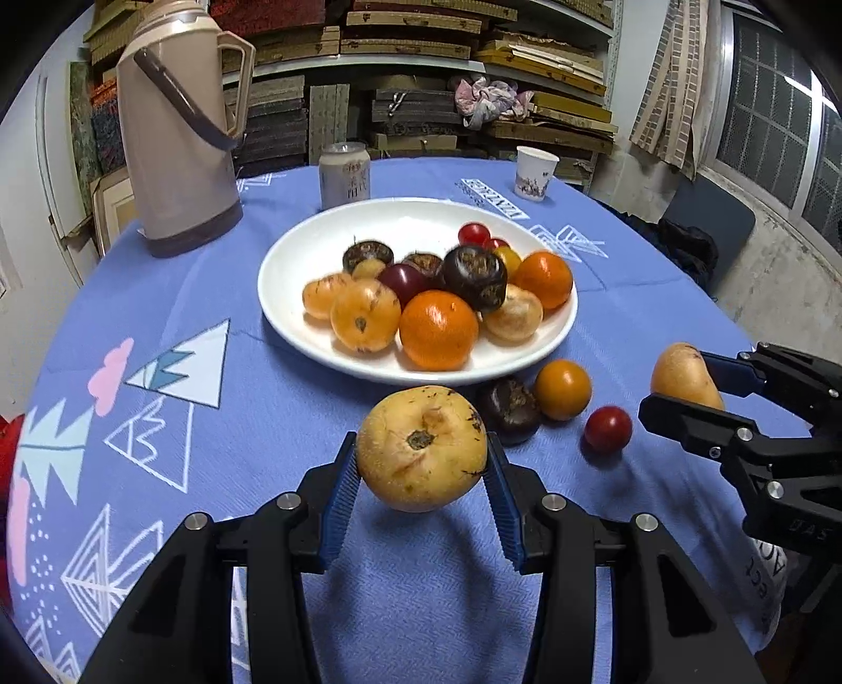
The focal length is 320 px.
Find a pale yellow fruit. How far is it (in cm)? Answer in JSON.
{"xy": [422, 440], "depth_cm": 9.8}
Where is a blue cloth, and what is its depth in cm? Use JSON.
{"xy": [422, 599], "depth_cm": 12.2}
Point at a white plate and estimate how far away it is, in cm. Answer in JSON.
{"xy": [410, 224], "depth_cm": 33.3}
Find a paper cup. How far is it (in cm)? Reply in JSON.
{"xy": [536, 164], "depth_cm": 42.8}
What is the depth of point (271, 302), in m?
0.208
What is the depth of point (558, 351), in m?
0.239
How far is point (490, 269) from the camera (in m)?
0.198
